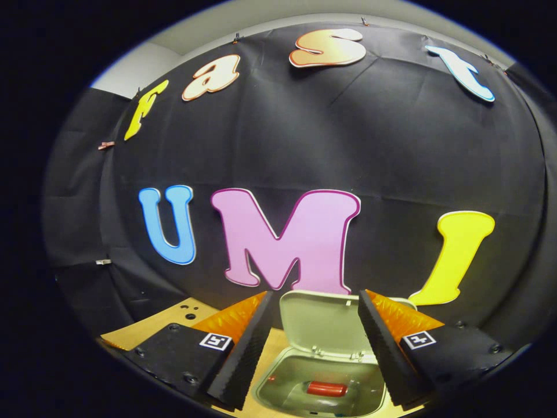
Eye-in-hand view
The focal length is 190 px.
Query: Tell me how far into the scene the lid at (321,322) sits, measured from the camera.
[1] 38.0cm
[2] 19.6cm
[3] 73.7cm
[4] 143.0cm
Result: 2
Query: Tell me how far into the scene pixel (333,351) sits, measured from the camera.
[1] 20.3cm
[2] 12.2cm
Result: 1
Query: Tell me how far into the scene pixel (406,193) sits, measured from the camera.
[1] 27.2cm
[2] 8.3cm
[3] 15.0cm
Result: 1
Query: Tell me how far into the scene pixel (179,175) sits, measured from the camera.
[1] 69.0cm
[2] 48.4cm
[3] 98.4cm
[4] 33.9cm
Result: 2
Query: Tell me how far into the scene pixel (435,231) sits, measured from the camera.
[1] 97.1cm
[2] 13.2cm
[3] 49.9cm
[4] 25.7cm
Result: 4
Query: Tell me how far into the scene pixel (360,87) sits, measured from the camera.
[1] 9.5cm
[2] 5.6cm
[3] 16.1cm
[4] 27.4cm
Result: 4
